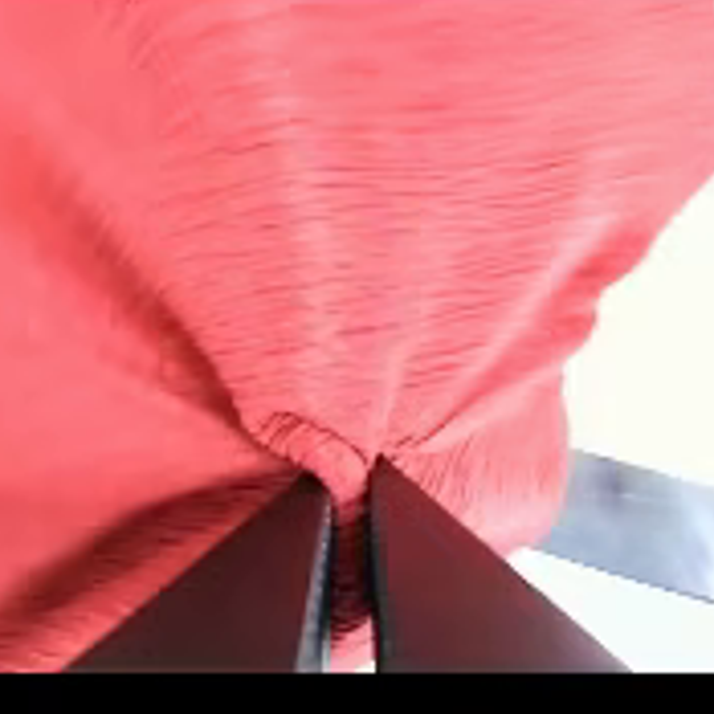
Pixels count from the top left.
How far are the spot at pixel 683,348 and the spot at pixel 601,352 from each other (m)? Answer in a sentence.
The distance from the spot at pixel 683,348 to the spot at pixel 601,352 is 0.025 m.

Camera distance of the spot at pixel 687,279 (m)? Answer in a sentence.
The image puts the spot at pixel 687,279 at a depth of 0.305 m.

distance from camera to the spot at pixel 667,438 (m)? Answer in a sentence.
From the lens, the spot at pixel 667,438 is about 0.319 m away.

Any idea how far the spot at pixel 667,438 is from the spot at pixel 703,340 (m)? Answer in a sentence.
In the real scene, the spot at pixel 667,438 and the spot at pixel 703,340 are separated by 0.034 m, point to point.

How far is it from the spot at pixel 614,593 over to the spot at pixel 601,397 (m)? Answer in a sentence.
Taking depth into account, the spot at pixel 614,593 and the spot at pixel 601,397 are 0.069 m apart.

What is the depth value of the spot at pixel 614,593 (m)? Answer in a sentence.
The distance from the camera to the spot at pixel 614,593 is 0.332 m.

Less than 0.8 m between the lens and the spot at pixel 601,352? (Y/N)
Y.

